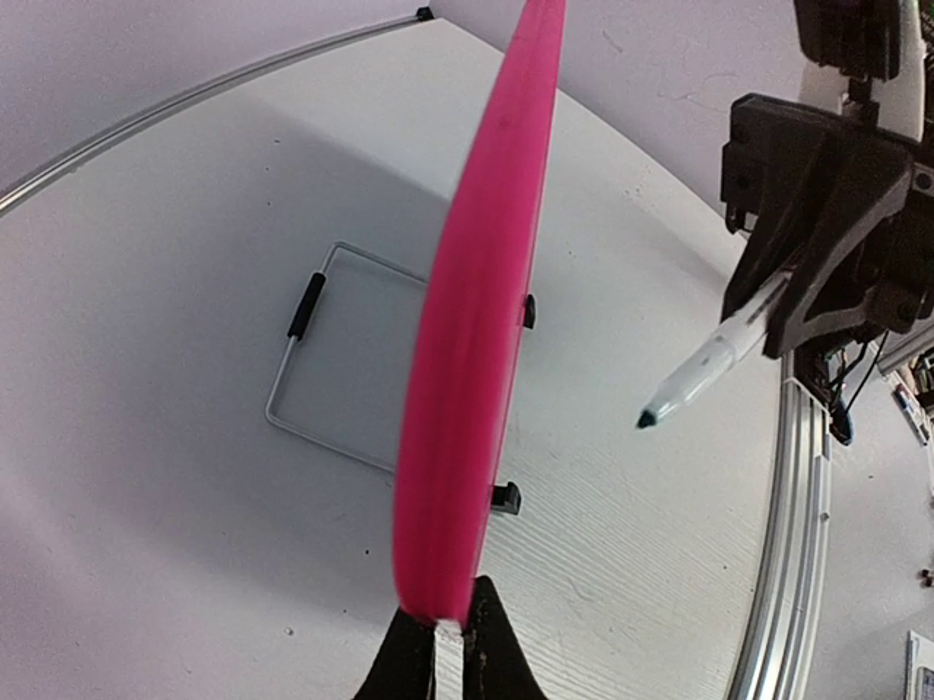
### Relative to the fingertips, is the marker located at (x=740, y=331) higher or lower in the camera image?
The marker located at (x=740, y=331) is higher in the camera image.

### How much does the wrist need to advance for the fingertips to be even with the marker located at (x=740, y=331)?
Approx. 37 millimeters.

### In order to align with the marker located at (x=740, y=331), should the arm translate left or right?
Looks like right.

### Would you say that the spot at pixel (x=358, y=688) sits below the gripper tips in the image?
Yes.

